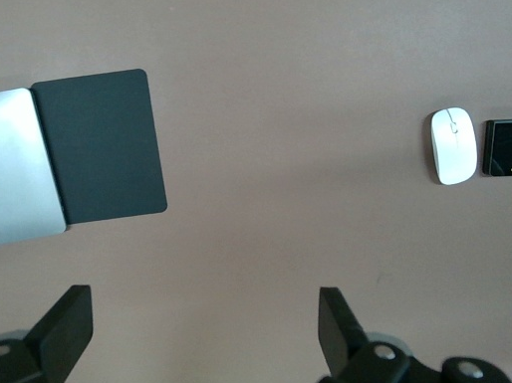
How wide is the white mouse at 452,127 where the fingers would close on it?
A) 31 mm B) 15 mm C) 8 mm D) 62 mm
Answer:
D
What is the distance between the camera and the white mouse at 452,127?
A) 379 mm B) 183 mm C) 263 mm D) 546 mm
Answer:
D
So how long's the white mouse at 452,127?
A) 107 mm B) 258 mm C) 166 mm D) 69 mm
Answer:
A
